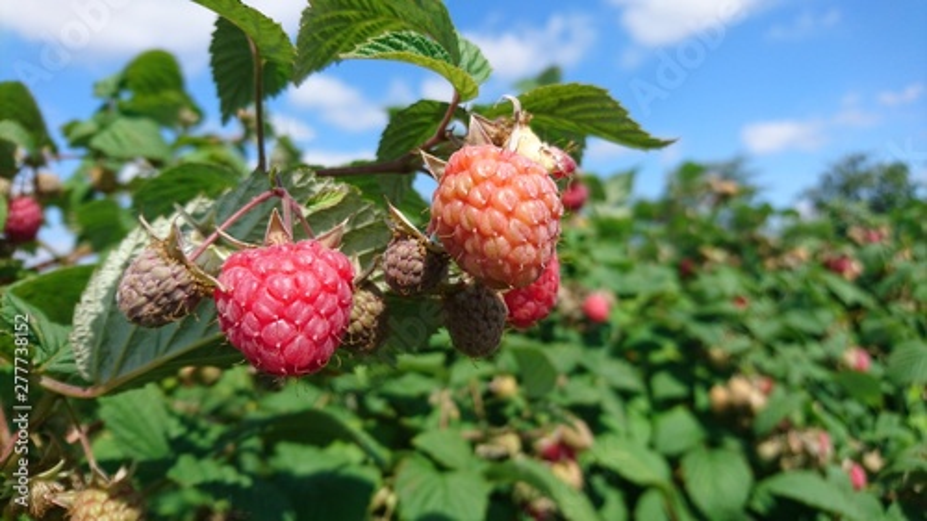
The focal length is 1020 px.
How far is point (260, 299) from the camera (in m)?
0.155
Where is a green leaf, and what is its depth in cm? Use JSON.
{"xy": [201, 329], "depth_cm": 18.5}
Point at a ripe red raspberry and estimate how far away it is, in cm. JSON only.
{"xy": [497, 216], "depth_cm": 15.6}
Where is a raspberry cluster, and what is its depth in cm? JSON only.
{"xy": [353, 304], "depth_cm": 16.7}
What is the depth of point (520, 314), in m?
0.181
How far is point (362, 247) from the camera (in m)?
0.177
